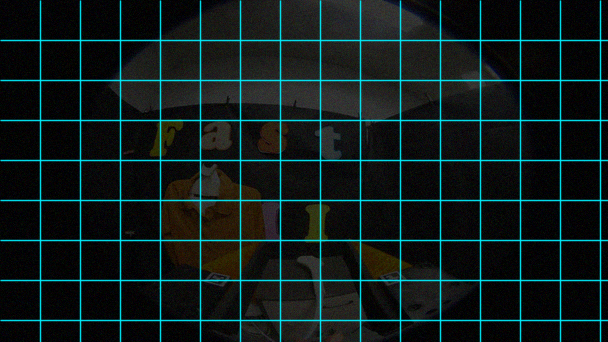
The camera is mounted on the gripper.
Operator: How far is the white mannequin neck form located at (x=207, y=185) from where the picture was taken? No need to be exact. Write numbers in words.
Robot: four hundred eighty-five millimetres
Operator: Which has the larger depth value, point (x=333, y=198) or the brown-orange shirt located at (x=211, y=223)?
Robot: point (x=333, y=198)
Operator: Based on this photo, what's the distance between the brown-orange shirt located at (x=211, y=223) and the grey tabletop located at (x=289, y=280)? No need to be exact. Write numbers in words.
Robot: three hundred sixty-seven millimetres
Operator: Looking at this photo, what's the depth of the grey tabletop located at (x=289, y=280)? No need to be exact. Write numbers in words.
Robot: four hundred forty-one millimetres
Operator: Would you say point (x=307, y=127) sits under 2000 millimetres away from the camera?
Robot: yes
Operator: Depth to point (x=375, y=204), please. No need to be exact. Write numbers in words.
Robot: one thousand twenty millimetres
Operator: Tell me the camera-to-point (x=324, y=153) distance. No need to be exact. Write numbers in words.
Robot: one thousand ten millimetres
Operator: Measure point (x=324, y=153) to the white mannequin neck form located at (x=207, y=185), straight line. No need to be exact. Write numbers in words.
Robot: seven hundred forty-one millimetres
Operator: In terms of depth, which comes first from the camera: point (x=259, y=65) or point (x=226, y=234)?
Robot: point (x=226, y=234)
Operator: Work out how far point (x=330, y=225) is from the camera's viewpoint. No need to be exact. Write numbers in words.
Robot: one thousand eighteen millimetres
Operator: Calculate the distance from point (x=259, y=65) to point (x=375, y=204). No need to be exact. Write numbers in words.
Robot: one thousand six hundred seventy-nine millimetres
